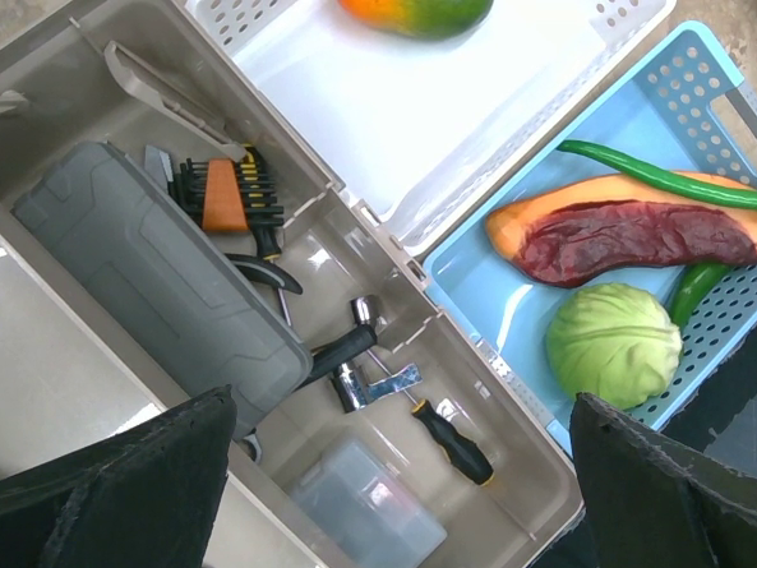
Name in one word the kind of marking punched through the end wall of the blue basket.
Holes
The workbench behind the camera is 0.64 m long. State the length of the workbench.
The workbench is 0.64 m long.
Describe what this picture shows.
A robot's gripper is above an open beige toolbox holding hand tools and cases, beside a blue basket with a cabbage, green peppers and a meat-like item, and a white basket with an orange and green fruit.
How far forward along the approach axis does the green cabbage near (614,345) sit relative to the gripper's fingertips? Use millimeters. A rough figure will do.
164 millimeters or so.
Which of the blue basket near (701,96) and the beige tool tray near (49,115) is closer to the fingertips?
My pick is the beige tool tray.
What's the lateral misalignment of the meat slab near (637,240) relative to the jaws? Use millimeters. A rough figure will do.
179 millimeters to the right, roughly.
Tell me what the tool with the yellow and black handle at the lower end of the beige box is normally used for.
Turning screws
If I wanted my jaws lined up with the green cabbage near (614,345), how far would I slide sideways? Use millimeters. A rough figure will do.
140 millimeters to the right, approximately.
